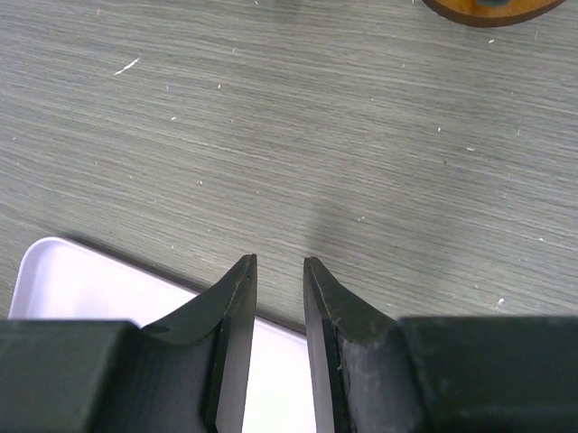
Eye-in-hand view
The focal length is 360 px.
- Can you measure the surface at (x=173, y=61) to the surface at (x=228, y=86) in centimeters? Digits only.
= 5.0
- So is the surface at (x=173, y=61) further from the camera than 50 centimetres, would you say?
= Nope
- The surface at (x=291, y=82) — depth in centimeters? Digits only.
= 24.0
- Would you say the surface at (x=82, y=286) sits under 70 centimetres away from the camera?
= Yep
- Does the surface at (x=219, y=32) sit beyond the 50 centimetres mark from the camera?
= Nope
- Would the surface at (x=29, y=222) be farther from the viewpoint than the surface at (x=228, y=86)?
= Yep
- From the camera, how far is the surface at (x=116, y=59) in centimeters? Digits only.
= 27.9
